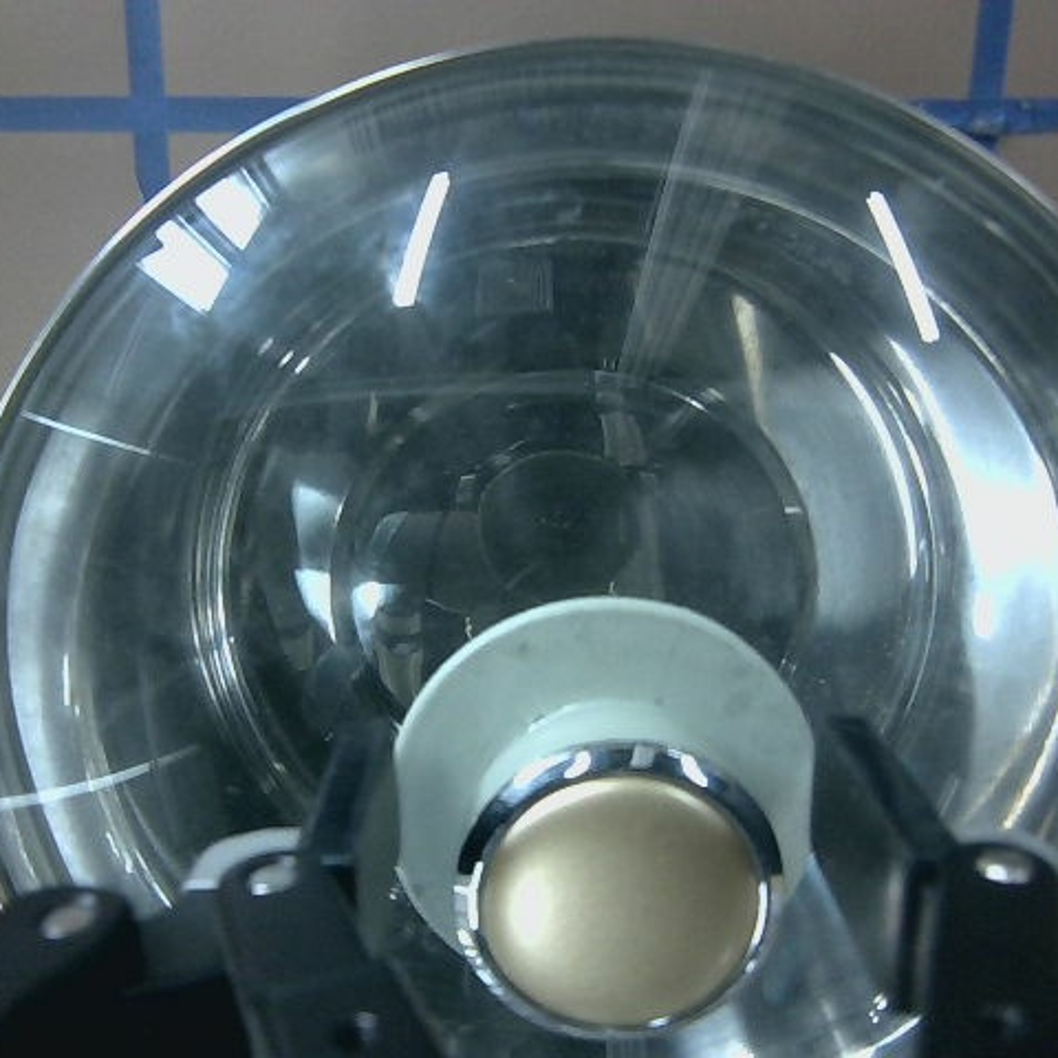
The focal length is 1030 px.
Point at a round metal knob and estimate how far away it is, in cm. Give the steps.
Position in the image: (624, 909)
Edge pixels: (482, 937), (760, 867)
Size in pixels = sqrt((760 - 482)^2 + (937 - 867)^2) = 287 px
True size: about 3.8 cm
Distance from the camera = focal length * true size / size in pixels = 1030 * 3.8 / 287 = 13.6 cm
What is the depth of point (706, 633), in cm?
15.3
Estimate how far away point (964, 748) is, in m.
0.206
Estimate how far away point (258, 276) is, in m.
0.185
